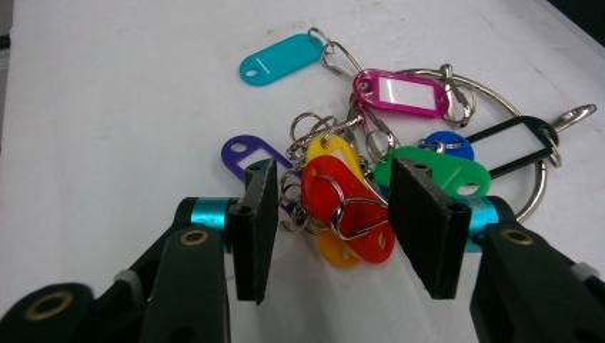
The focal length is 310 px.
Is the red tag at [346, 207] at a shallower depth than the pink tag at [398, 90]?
yes
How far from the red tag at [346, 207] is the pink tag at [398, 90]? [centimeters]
7.4 centimeters
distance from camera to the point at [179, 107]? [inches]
6.0 inches
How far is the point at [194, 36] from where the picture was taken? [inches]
7.0 inches
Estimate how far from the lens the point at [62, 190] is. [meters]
0.130 meters
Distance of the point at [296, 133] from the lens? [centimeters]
14.4 centimeters
